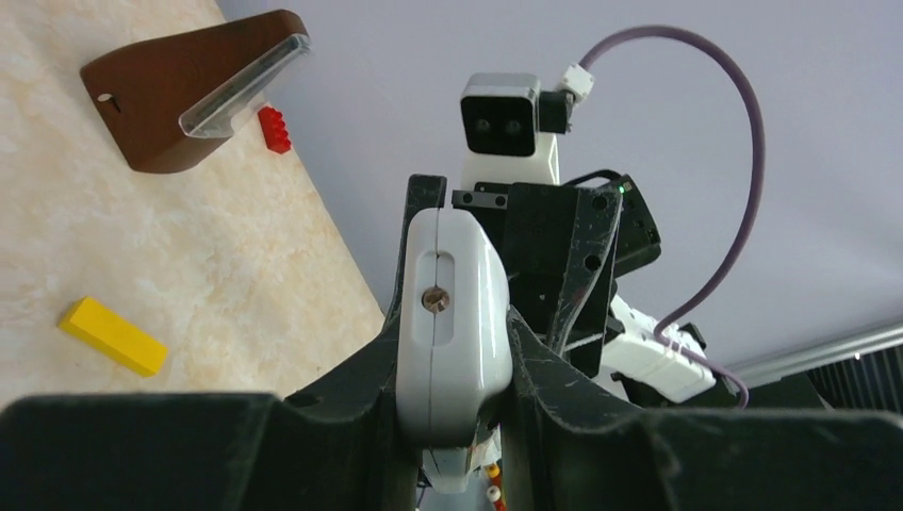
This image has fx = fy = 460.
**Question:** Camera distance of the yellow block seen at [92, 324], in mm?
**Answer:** 336 millimeters.

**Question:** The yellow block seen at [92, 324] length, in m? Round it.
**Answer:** 0.08 meters.

